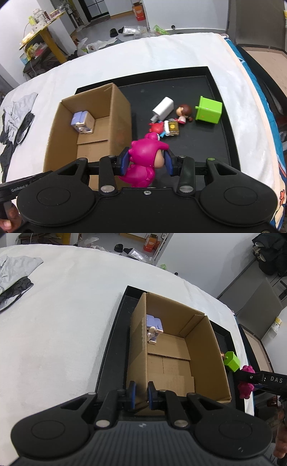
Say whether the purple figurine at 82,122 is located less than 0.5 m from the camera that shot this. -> Yes
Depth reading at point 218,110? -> 0.23 m
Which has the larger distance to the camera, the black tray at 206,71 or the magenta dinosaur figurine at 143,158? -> The black tray
